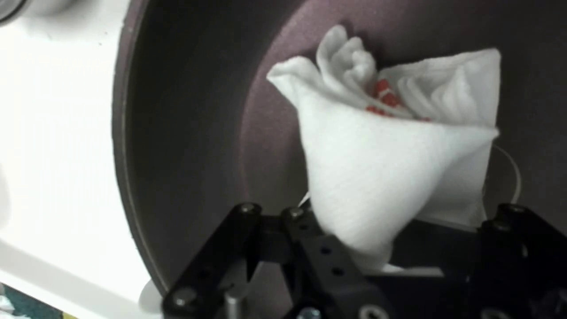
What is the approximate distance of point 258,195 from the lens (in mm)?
204

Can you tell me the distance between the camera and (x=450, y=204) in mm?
135

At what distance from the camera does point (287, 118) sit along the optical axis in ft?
0.58

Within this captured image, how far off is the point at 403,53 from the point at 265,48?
0.07 m

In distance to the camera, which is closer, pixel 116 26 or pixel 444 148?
pixel 444 148

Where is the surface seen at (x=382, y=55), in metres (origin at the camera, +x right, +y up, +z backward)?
(0.047, 0.049, -0.154)

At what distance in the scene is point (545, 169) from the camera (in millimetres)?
156

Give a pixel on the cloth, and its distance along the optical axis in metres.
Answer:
(368, 169), 0.113 metres

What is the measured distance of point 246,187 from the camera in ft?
0.67

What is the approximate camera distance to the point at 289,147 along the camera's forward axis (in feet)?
0.61

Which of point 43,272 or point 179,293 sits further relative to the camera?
point 43,272

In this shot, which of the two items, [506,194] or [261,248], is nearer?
[261,248]

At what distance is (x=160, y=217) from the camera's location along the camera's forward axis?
175 millimetres

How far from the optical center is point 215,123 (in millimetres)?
181

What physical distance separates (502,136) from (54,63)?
26.0 centimetres

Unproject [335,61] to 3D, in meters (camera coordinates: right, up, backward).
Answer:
(0.023, 0.042, -0.139)

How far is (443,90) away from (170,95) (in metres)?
0.12

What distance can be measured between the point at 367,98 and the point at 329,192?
0.140ft
